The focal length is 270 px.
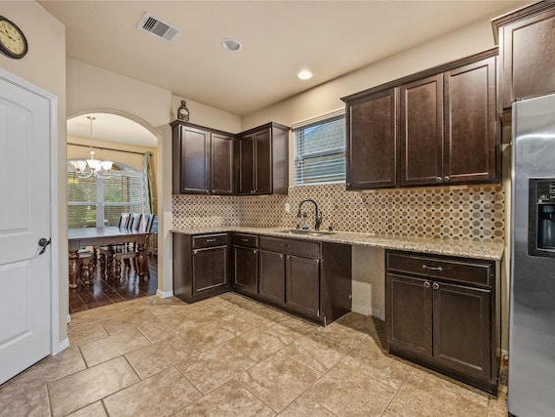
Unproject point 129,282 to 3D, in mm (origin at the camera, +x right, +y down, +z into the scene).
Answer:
(-2416, 1217, 4529)

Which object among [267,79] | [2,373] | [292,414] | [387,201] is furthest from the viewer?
[267,79]

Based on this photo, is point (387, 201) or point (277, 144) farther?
point (277, 144)

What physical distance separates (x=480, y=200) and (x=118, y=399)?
3084 mm

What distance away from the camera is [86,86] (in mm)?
3151

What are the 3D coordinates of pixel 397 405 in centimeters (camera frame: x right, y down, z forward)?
(75, 123, 164)

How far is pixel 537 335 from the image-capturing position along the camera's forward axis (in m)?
1.42

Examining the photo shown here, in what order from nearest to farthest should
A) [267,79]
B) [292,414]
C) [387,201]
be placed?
[292,414] → [387,201] → [267,79]

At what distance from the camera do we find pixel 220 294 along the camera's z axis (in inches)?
148

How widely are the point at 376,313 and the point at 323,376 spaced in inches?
48.6

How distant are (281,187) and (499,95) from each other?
8.45ft

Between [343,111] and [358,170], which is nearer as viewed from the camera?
[358,170]

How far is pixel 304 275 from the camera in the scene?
112 inches

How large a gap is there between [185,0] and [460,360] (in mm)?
3351

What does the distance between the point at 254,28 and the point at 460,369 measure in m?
3.19

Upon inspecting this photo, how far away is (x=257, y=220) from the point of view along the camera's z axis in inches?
174

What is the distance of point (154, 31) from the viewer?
8.30 feet

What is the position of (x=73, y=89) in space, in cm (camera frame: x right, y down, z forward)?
(-222, -130, 306)

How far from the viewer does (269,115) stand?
14.0 ft

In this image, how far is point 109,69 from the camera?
329cm

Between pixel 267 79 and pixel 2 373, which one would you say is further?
pixel 267 79

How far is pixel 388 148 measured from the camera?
96.7 inches

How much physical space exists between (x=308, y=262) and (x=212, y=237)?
1469mm
